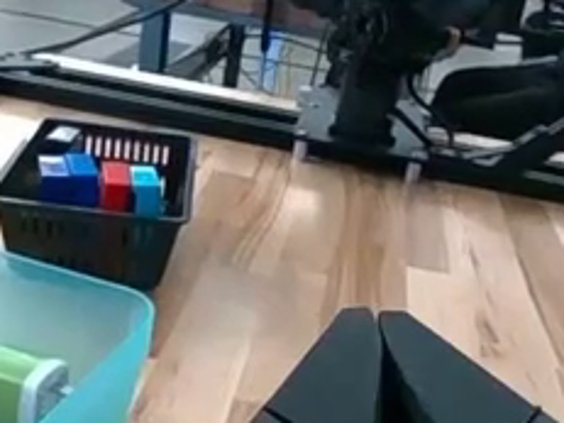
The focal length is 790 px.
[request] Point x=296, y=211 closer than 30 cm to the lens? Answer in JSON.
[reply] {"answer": false}
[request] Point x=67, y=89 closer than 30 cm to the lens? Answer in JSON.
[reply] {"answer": false}
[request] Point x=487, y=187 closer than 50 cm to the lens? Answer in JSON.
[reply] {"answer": false}
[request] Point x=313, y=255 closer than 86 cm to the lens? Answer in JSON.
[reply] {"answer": true}
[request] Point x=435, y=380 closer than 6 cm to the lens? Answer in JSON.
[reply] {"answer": false}
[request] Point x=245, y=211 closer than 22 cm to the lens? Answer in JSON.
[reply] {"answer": false}
